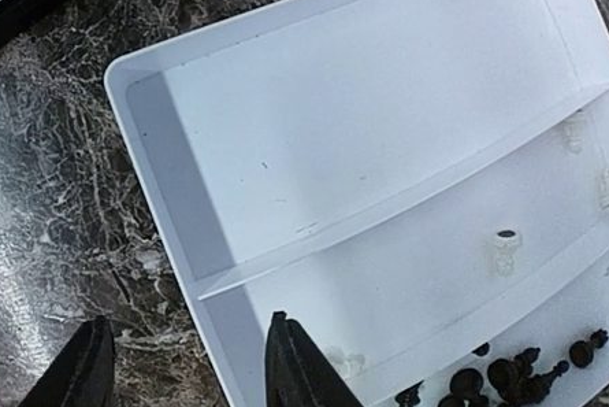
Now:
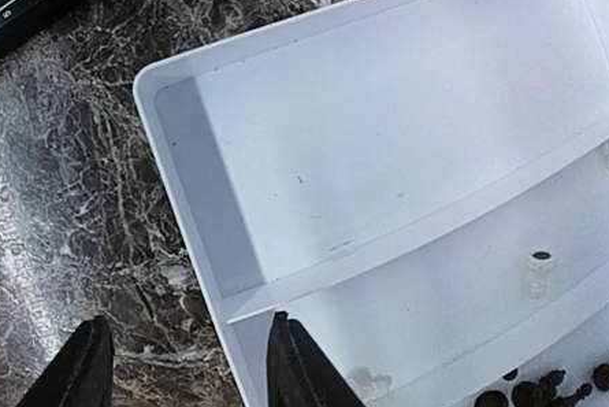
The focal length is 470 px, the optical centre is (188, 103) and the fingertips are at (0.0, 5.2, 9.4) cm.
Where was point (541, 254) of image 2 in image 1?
[506, 233]
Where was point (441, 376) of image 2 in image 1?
[414, 354]
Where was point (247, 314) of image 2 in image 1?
[217, 290]
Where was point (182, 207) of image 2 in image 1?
[154, 195]
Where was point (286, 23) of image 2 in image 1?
[248, 16]
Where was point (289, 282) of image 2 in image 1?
[258, 263]
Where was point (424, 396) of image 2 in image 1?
[398, 374]
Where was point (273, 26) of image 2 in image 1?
[234, 19]
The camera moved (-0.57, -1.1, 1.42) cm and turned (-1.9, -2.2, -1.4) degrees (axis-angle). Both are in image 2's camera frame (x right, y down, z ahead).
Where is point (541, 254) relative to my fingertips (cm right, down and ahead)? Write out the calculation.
Same point in image 1: (506, 233)
Lens distortion: too large to triangulate
Depth by eye ≈ 18.2 cm
Right of the camera ≈ 17.8 cm
Down from the camera ≈ 7.6 cm
Offset = (right, down, depth) − fingertips = (17.8, 7.6, 18.2) − (0.0, 5.2, 9.4) = (17.8, 2.4, 8.8) cm
Between the fingers? no
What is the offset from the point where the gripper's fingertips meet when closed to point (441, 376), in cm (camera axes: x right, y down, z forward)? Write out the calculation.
Same point in image 1: (414, 354)
Lens distortion: too large to triangulate
Depth by eye ≈ 17.8 cm
Right of the camera ≈ 12.2 cm
Down from the camera ≈ 13.1 cm
Offset = (right, down, depth) − fingertips = (12.2, 13.1, 17.8) − (0.0, 5.2, 9.4) = (12.2, 7.9, 8.4) cm
Between the fingers? no
